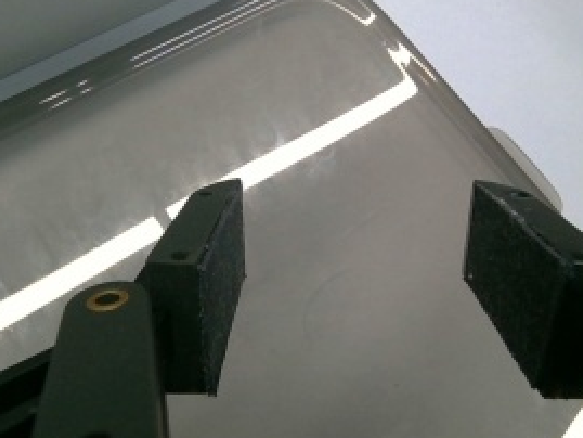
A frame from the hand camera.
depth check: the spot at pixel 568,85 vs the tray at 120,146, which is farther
The spot at pixel 568,85
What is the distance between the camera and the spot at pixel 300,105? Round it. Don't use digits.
Seventeen centimetres
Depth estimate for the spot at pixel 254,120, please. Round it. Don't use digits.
Sixteen centimetres
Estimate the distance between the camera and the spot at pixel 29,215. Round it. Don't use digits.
Fourteen centimetres
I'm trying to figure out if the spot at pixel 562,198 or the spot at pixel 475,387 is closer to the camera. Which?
The spot at pixel 475,387
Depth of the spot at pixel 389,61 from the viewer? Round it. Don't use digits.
Eighteen centimetres
